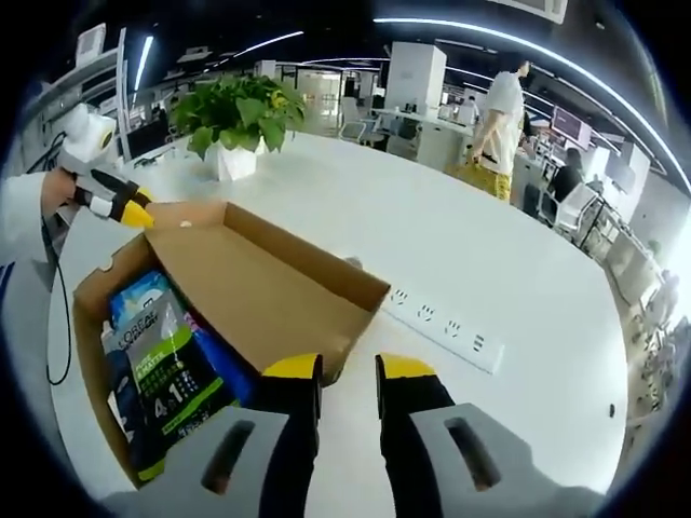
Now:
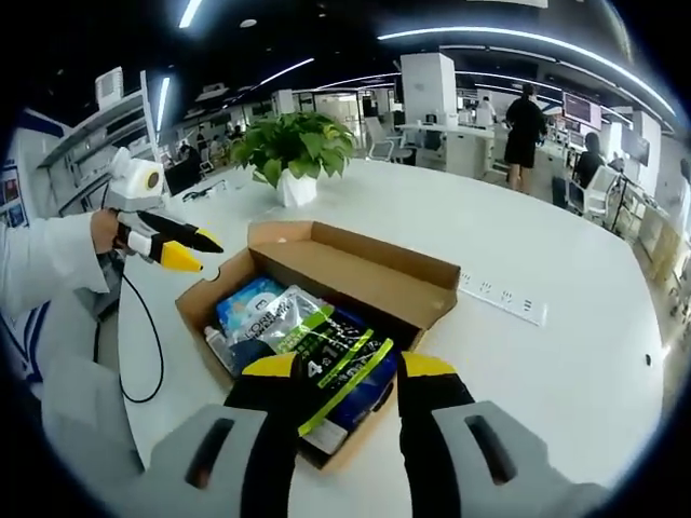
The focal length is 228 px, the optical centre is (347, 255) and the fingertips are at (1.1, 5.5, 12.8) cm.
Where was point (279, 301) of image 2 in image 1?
[151, 309]
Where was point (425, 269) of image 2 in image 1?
[346, 282]
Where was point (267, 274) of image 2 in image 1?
[160, 267]
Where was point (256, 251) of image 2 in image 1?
[147, 240]
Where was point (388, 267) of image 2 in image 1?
[302, 273]
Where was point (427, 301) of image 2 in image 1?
[336, 325]
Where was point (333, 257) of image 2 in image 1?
[240, 252]
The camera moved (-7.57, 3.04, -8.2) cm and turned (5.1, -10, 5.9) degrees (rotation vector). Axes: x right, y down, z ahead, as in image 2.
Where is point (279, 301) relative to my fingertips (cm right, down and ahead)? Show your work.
In image 1: (151, 309)
Lens distortion: too large to triangulate
Depth by eye ≈ 27.2 cm
Right of the camera ≈ -8.5 cm
Down from the camera ≈ 5.8 cm
From the fingertips = (right, down, depth) - fingertips = (-8.5, 5.8, 27.2) - (1.1, 5.5, 12.8) = (-9.6, 0.3, 14.4) cm
Is that point where the fingertips would close? no
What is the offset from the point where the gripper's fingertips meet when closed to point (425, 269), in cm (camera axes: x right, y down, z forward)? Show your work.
In image 1: (346, 282)
Lens distortion: too large to triangulate
Depth by eye ≈ 34.0 cm
Right of the camera ≈ 12.3 cm
Down from the camera ≈ 2.2 cm
From the fingertips = (right, down, depth) - fingertips = (12.3, 2.2, 34.0) - (1.1, 5.5, 12.8) = (11.2, -3.3, 21.2) cm
Is that point where the fingertips would close? no
